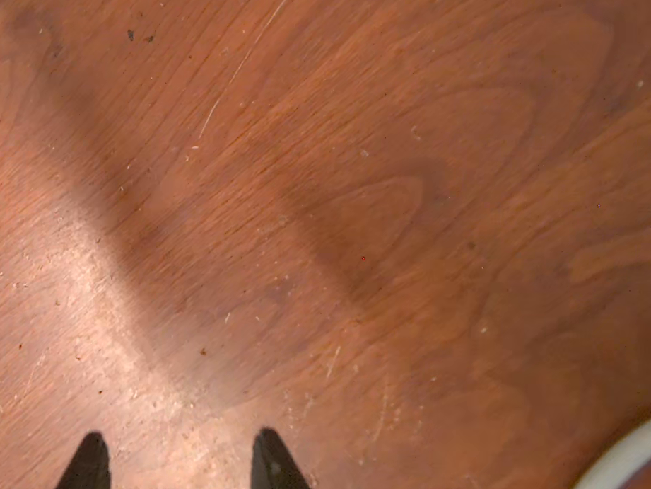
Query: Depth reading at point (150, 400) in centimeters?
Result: 17.5
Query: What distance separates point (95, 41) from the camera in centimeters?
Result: 16.6
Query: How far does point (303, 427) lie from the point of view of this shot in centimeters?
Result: 17.2
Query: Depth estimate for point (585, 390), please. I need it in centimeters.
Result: 16.7
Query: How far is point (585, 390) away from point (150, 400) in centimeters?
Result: 13.5
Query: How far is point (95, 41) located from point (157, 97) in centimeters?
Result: 3.6
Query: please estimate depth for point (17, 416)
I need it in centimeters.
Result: 17.9
